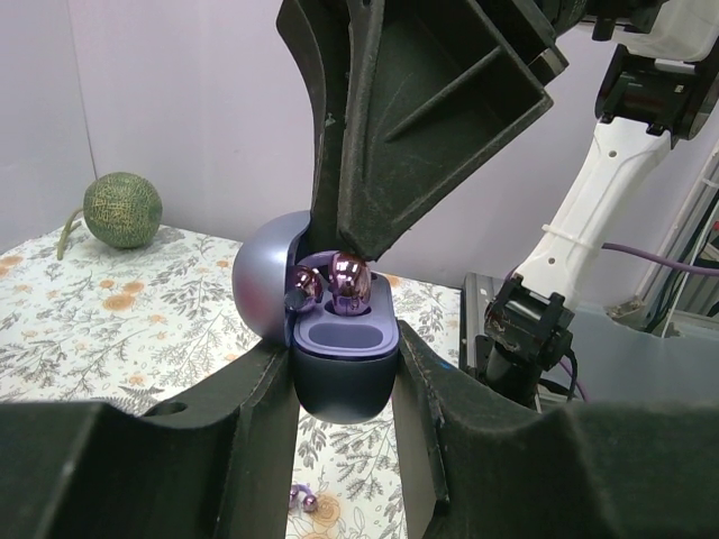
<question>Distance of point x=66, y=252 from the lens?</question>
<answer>Approx. 70.5 centimetres</answer>
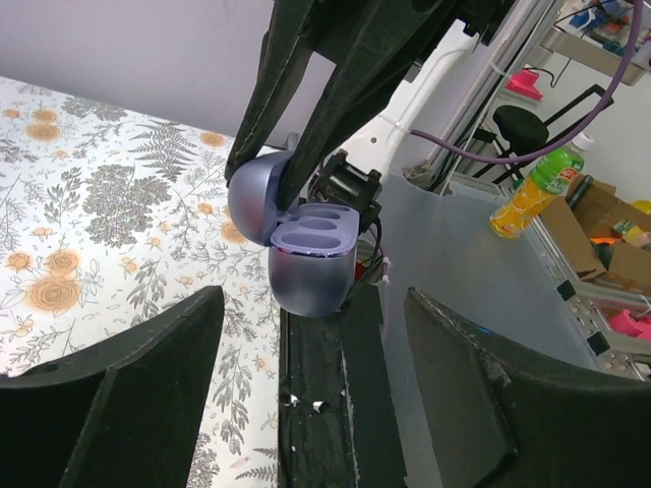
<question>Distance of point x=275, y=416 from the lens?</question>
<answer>Approx. 38.8 centimetres</answer>
